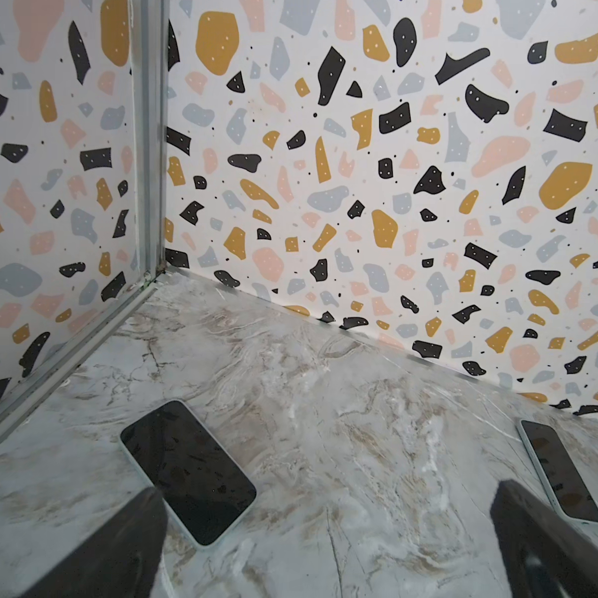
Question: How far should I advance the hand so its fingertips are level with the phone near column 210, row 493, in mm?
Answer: 167 mm from the fingertips.

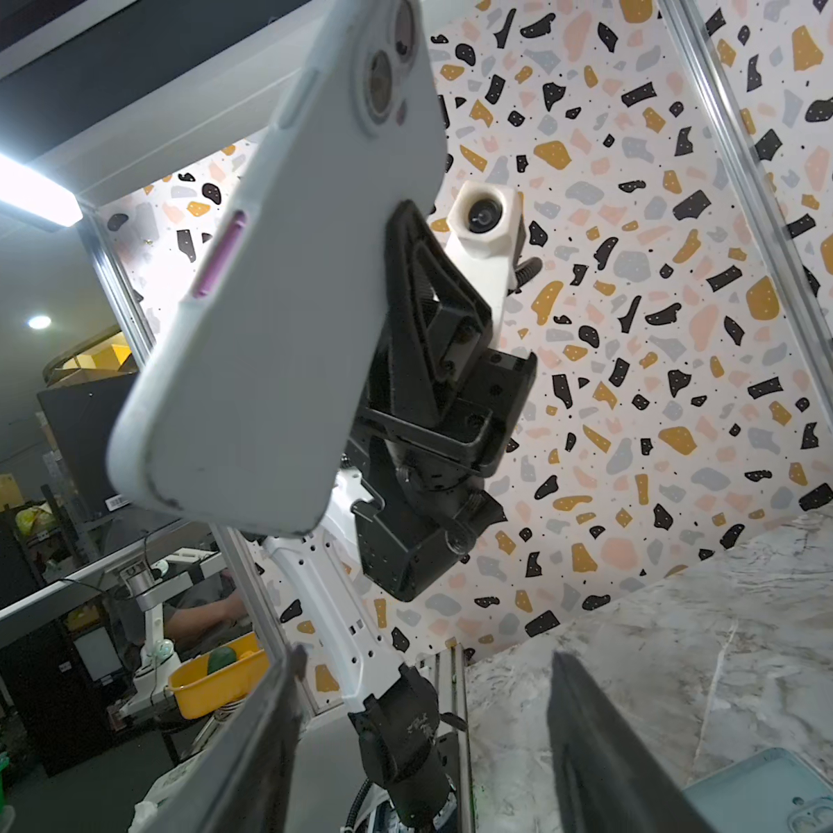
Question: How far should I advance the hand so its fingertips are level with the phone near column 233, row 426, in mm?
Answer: 38 mm from the fingertips.

